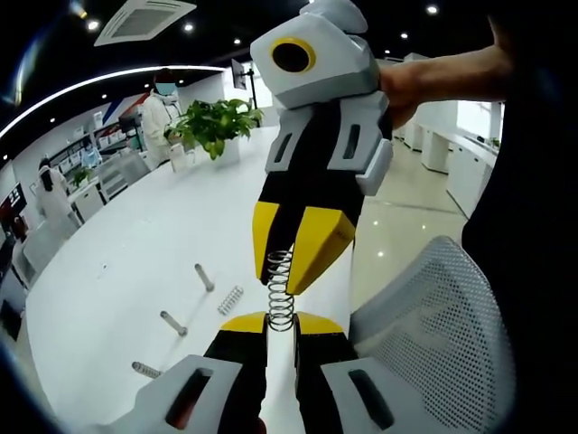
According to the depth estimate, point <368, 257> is 139.2 centimetres from the camera.
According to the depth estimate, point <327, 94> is 10.4 centimetres from the camera.
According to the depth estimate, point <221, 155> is 75.5 centimetres from the camera.
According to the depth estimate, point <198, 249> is 38.1 centimetres from the camera.
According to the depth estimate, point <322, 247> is 8.6 centimetres from the camera.
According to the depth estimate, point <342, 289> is 27.7 centimetres from the camera.
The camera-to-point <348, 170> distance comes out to 9.0 centimetres.
